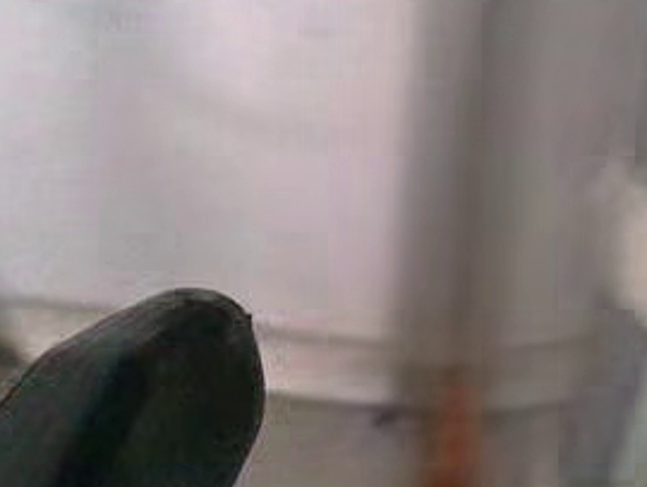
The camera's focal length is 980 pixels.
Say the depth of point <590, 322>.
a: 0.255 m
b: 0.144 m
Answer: a: 0.255 m
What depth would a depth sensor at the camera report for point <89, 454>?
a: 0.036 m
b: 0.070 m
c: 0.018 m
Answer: b: 0.070 m
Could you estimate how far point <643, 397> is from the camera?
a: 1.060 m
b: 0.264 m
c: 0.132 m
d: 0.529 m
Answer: b: 0.264 m
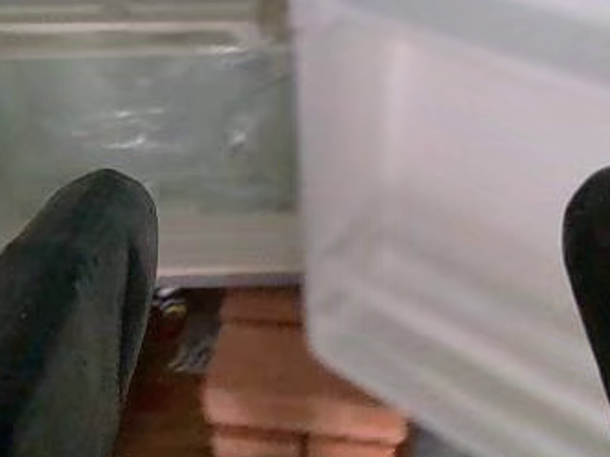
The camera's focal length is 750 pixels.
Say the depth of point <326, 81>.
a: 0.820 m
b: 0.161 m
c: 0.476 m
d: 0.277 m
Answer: c: 0.476 m
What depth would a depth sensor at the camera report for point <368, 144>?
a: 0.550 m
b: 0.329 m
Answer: a: 0.550 m
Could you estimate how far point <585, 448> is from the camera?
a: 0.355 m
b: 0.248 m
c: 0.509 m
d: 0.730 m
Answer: c: 0.509 m
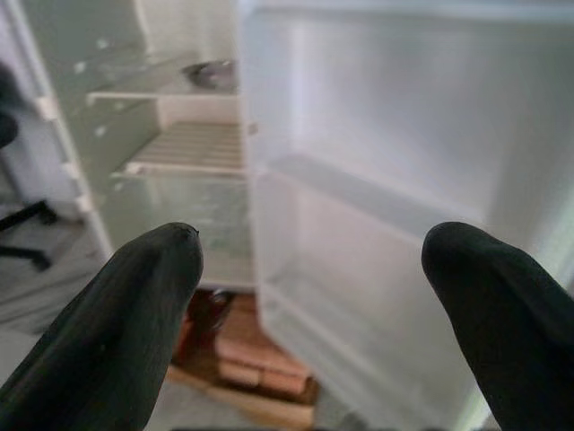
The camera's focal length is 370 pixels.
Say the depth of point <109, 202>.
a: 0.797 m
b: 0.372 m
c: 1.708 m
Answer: a: 0.797 m
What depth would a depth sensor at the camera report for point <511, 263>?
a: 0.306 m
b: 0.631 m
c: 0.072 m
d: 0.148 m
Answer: c: 0.072 m
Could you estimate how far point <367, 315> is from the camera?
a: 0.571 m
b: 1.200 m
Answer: a: 0.571 m
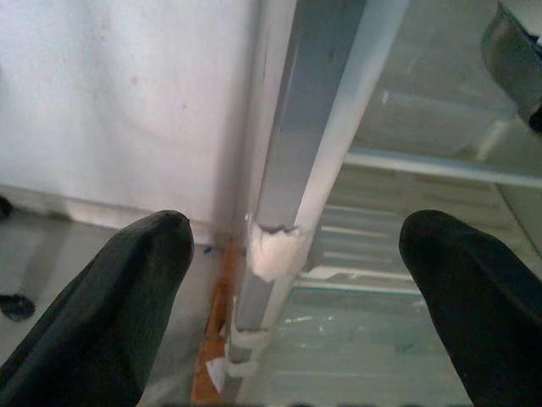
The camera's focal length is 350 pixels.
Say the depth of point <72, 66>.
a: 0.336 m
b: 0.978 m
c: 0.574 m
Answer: c: 0.574 m
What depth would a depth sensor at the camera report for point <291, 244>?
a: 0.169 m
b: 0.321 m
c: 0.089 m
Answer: a: 0.169 m
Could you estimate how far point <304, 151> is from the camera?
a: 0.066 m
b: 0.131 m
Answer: b: 0.131 m
